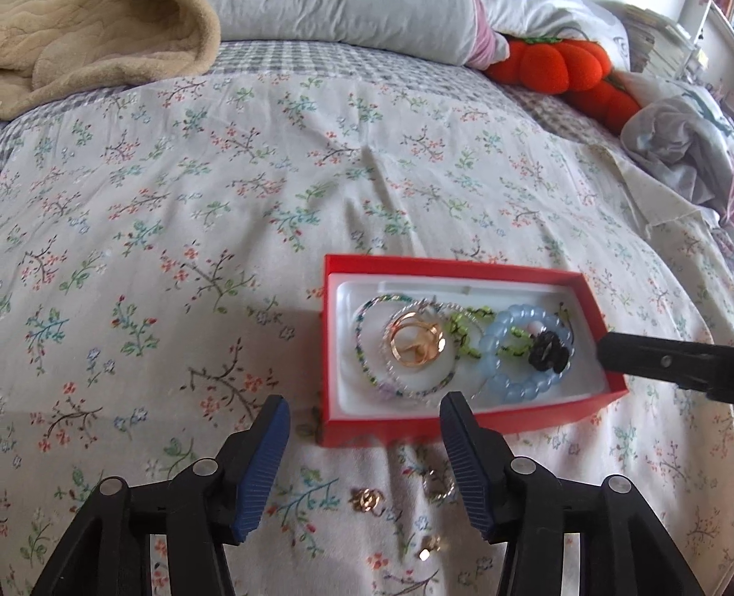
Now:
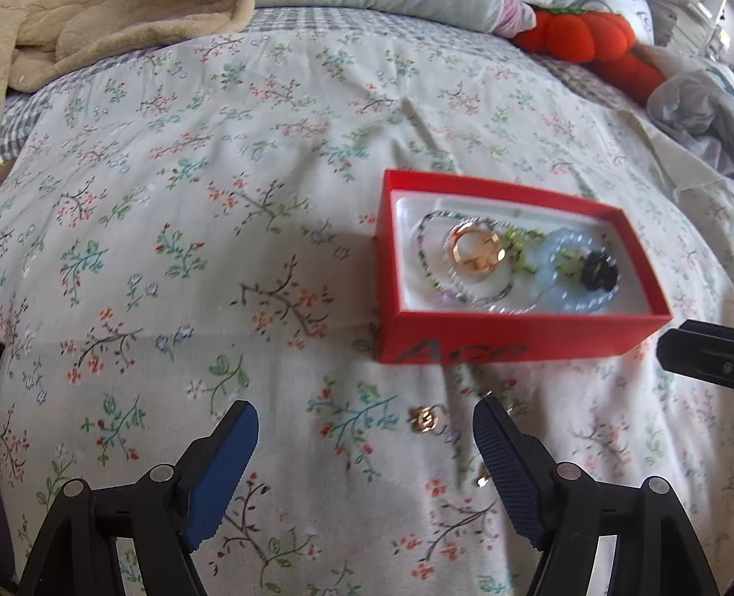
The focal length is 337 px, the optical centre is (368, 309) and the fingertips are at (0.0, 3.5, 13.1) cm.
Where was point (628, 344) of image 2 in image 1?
[582, 415]
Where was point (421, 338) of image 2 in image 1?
[356, 435]
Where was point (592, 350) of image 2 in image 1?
[542, 424]
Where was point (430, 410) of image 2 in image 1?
[371, 492]
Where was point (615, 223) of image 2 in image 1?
[574, 289]
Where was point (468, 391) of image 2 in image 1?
[411, 471]
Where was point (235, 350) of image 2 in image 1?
[186, 434]
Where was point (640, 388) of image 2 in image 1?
[596, 452]
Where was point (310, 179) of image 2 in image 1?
[258, 251]
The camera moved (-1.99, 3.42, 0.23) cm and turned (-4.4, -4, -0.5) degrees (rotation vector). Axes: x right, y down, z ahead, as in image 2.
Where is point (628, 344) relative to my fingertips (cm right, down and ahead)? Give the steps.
In image 1: (582, 415)
Lens distortion: too large to triangulate
Depth by eye ≈ 17.5 cm
Right of the camera ≈ 17.4 cm
Down from the camera ≈ 2.4 cm
Offset = (right, down, depth) - fingertips = (17.4, 2.4, 17.5) - (0.0, 3.5, 13.1) = (17.4, -1.1, 4.4) cm
Would closing now pinch that exact spot? no
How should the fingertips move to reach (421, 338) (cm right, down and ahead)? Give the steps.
In image 1: (356, 435)
Lens distortion: too large to triangulate
Depth by eye ≈ 15.1 cm
Right of the camera = (x - centre x) × depth / focal length = (421 - 368) × 15.1 / 337 = 2.4 cm
Down from the camera = (y - centre y) × depth / focal length = (338 - 309) × 15.1 / 337 = 1.3 cm
Offset = (right, down, depth) - fingertips = (2.4, 1.3, 15.1) - (0.0, 3.5, 13.1) = (2.4, -2.2, 2.0) cm
Would closing now pinch that exact spot? no
